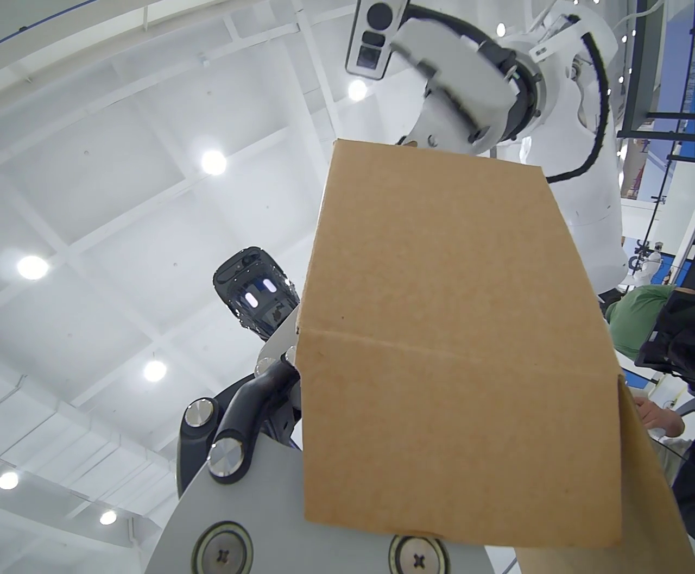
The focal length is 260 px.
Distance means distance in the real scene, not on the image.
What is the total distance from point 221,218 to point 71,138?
1851 mm

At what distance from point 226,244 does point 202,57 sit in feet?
7.83

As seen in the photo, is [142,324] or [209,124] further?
[142,324]

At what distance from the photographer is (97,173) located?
121.61 inches

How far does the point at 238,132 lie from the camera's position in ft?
11.55

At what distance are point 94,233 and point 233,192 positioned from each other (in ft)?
5.88

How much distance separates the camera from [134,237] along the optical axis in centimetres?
346.0

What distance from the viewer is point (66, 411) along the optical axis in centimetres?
364.4

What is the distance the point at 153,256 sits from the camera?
3616mm

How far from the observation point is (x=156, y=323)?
3900mm

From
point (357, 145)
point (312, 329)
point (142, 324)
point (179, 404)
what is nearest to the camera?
point (312, 329)

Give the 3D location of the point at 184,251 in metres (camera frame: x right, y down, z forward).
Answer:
(-2.078, -0.349, 3.740)

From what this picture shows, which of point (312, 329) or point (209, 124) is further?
point (209, 124)

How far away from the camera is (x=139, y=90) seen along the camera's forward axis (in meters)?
2.99

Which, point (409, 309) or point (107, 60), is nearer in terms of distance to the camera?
point (409, 309)

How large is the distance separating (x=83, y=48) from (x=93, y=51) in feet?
0.37

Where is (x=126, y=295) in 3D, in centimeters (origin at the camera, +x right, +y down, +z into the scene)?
(-284.5, 27.6, 363.2)

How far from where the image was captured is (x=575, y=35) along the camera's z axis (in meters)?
0.14

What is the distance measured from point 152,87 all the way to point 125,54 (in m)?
0.43

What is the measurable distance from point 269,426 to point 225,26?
15.033 feet

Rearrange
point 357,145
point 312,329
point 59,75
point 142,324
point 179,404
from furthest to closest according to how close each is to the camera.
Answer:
point 179,404 > point 142,324 > point 59,75 > point 357,145 > point 312,329

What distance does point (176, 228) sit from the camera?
3.60 meters

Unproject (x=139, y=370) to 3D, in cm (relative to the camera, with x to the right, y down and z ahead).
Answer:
(-294.0, 147.4, 400.5)
